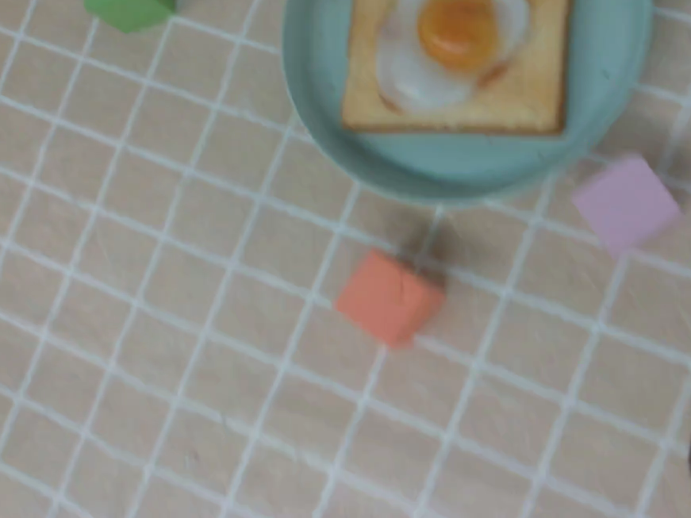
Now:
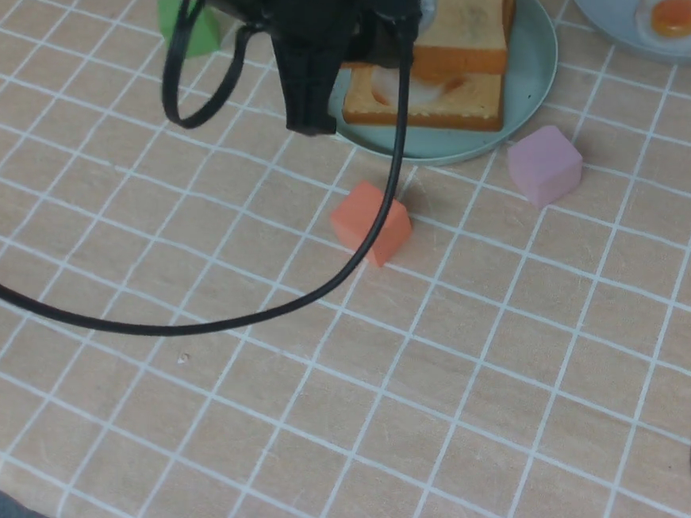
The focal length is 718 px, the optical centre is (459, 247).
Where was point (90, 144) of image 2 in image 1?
[44, 169]
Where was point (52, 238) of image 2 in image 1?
[25, 300]
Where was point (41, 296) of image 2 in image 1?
[28, 376]
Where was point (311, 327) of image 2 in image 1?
[329, 423]
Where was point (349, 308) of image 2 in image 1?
[374, 397]
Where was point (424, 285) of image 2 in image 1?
[463, 371]
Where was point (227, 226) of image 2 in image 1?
[217, 284]
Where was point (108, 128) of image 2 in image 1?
[60, 146]
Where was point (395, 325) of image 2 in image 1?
[431, 424]
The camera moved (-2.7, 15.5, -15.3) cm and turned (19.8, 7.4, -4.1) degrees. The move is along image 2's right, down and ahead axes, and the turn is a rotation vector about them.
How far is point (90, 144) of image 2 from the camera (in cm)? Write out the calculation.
Same point in image 1: (44, 169)
Lens distortion: small
Corrected for the turn = (44, 169) rotated by (-19.8, -7.4, 4.1) degrees = (-101, 388)
Disparity in y = 388 - 144 = 244 px
Pixels from centre = 388 - 247 = 141 px
Depth = (focal length × move down - pixels from centre × move ahead) / disparity = (718 × 15.5 - 141 × (-15.3)) / 244 = (11129 - (-2157.3)) / 244 = 13286.3 / 244 = 54.5 cm
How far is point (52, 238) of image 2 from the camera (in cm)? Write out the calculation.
Same point in image 1: (25, 300)
Lens distortion: small
Corrected for the turn = (25, 300) rotated by (-19.8, -7.4, 4.1) degrees = (-174, 544)
Disparity in y = 544 - 238 = 306 px
Pixels from centre = 544 - 247 = 297 px
Depth = (focal length × move down - pixels from centre × move ahead) / disparity = (718 × 15.5 - 297 × (-15.3)) / 306 = (11129 - (-4544.1)) / 306 = 15673.1 / 306 = 51.2 cm
